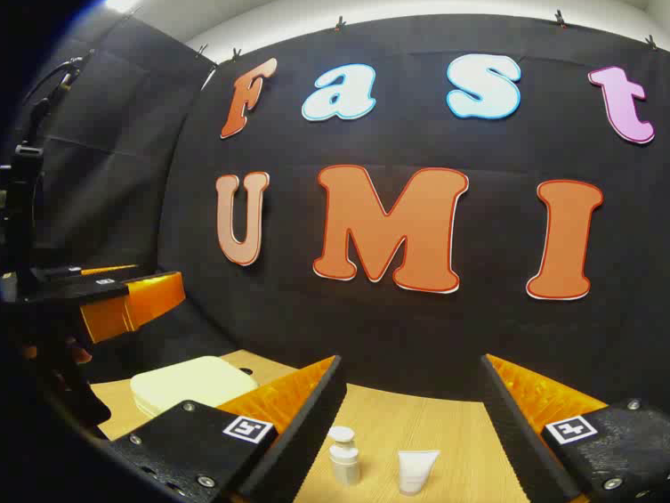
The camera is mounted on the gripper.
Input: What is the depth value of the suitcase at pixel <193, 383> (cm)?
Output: 46.4
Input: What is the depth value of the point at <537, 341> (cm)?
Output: 52.7
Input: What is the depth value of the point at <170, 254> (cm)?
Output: 110.4
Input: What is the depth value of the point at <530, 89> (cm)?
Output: 45.5
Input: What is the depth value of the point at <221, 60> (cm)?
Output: 103.9
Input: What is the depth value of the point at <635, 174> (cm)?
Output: 35.9
